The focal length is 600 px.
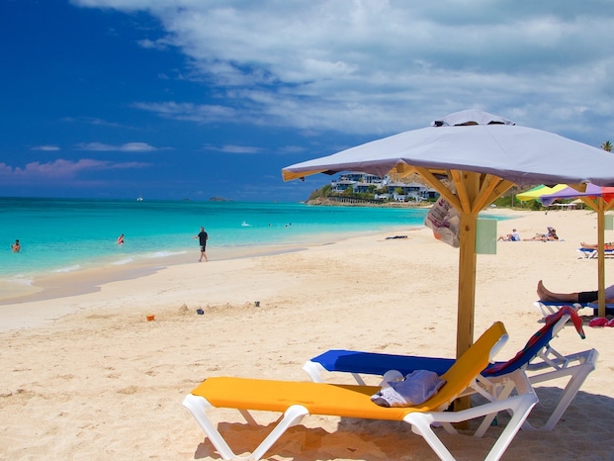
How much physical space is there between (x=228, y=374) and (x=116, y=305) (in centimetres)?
630

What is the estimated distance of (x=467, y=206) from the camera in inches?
172

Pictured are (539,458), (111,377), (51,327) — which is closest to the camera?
(539,458)

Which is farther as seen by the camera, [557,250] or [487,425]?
[557,250]

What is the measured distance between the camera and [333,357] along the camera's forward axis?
4868mm

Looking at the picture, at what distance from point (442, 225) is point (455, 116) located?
86 cm

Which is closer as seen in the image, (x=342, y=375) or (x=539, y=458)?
(x=539, y=458)

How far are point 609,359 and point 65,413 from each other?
5228mm

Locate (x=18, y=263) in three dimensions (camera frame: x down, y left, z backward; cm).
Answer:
(112, 976, -2028)

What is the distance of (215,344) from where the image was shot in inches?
290

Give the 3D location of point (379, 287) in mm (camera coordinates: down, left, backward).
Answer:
(1224, -1554, -13057)

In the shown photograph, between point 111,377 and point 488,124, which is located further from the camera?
point 111,377

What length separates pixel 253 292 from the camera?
12807 mm

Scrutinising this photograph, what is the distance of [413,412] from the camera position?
371 cm

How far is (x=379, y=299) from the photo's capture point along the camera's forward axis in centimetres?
1112

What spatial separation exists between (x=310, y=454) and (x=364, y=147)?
2.24 metres

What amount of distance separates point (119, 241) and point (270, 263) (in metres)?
12.2

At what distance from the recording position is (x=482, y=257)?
17.9 meters

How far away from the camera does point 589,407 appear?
4821 millimetres

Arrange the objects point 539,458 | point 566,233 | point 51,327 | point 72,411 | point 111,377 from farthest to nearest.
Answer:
point 566,233, point 51,327, point 111,377, point 72,411, point 539,458

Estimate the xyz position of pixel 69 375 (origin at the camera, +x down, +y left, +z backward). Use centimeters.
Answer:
(145, 238, -604)

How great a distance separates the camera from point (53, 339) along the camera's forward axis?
8.09 metres

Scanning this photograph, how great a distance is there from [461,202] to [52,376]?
4340mm
